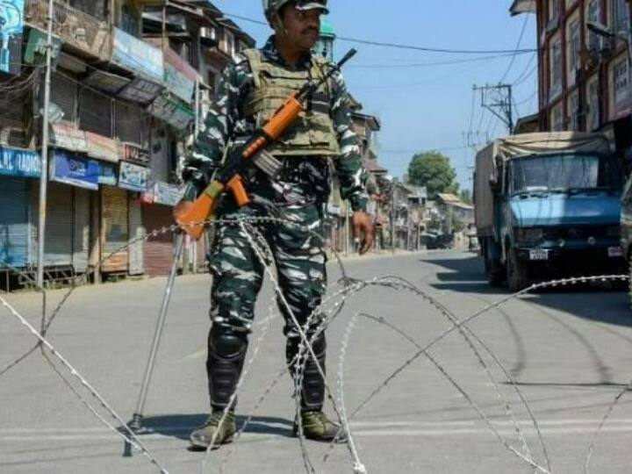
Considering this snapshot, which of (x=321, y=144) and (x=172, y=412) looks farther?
(x=172, y=412)

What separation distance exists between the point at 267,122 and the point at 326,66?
450 mm

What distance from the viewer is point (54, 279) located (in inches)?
936

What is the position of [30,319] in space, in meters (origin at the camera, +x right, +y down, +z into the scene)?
(-3.82, 1.11, 13.09)

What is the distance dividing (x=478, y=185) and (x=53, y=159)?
997cm

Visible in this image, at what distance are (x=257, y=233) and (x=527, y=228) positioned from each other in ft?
39.2

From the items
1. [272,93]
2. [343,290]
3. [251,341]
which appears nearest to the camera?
[343,290]

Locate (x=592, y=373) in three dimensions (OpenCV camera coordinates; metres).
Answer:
(1.90, 0.94, 6.74)

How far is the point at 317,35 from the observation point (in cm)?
438

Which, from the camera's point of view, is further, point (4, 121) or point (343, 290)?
point (4, 121)

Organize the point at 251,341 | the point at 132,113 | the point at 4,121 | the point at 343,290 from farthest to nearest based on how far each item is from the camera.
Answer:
the point at 132,113 → the point at 4,121 → the point at 251,341 → the point at 343,290

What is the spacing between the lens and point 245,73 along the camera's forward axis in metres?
4.41

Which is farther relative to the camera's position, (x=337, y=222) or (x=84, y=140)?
(x=337, y=222)

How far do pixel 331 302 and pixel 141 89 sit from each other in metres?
26.5

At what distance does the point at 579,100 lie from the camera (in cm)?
3475

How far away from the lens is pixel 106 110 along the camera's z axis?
2830 cm

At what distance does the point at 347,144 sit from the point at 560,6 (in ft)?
120

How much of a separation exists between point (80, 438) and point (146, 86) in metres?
25.7

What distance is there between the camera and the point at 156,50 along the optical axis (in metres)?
30.5

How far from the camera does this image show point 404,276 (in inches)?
955

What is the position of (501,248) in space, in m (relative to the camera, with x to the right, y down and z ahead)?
(3.34, 0.21, 17.61)

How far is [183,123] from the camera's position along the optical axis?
116 feet

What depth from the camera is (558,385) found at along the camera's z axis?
6.14 metres
